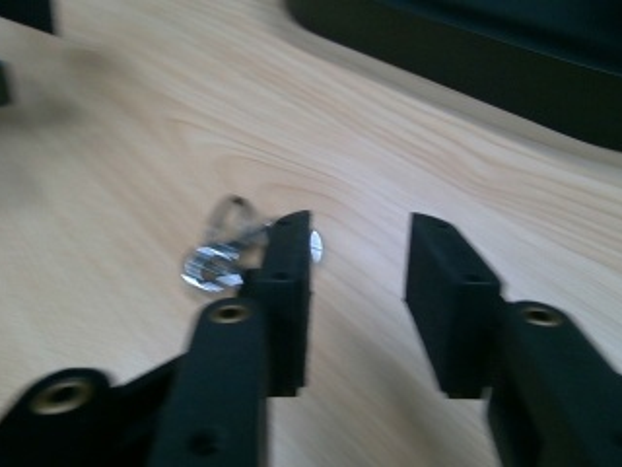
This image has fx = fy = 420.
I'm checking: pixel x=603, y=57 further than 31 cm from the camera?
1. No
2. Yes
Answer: 1
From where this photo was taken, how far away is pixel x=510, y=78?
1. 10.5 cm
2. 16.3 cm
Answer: 2
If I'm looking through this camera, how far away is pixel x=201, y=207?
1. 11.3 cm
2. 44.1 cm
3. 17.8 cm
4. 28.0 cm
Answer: 3
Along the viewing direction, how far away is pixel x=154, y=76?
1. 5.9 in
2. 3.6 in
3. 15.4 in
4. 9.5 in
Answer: 4
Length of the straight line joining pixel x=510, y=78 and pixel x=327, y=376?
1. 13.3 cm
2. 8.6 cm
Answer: 1
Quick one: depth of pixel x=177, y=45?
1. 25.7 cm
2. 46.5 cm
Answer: 1
